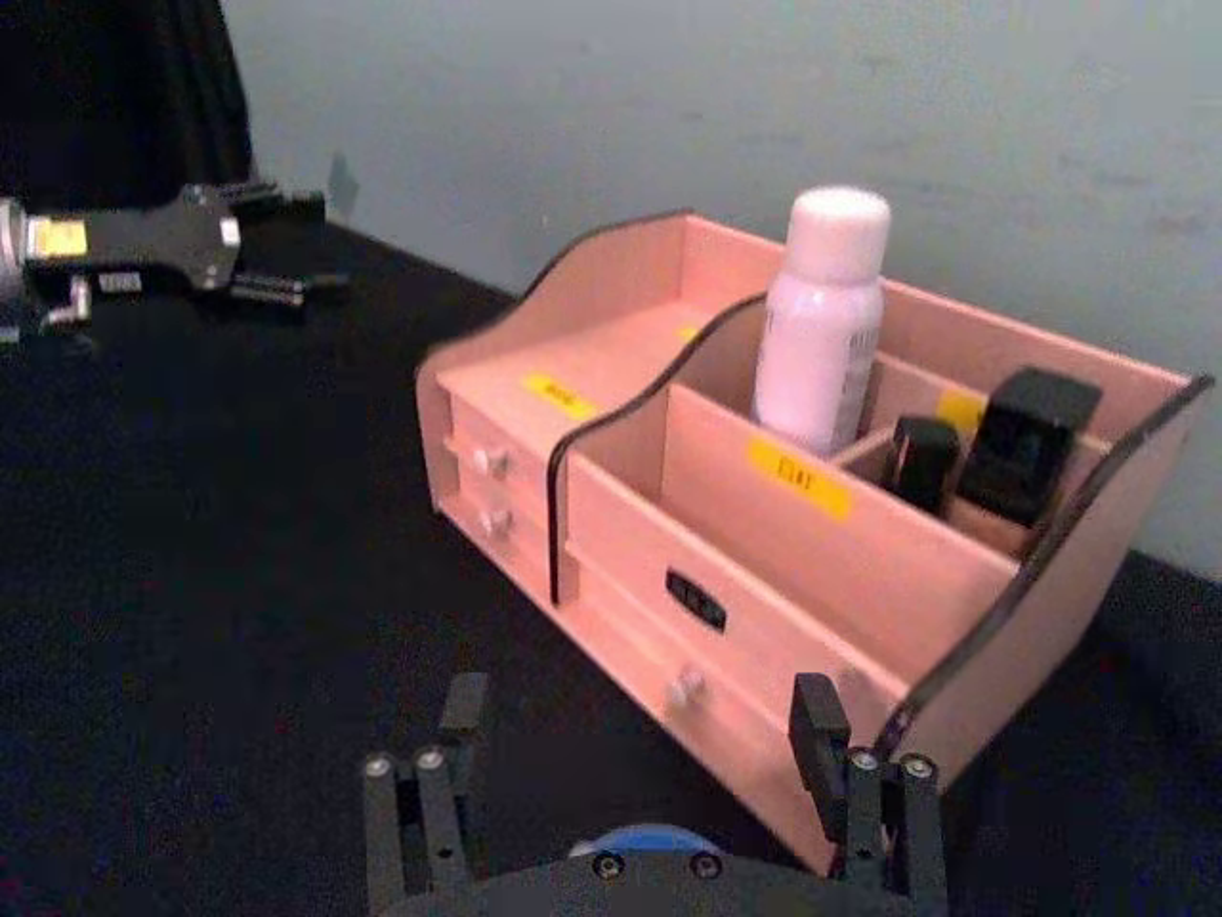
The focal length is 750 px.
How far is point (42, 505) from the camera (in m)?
0.42
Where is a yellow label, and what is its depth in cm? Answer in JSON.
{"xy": [770, 459], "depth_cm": 29.8}
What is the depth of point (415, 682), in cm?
32.7
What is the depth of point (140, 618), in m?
0.35
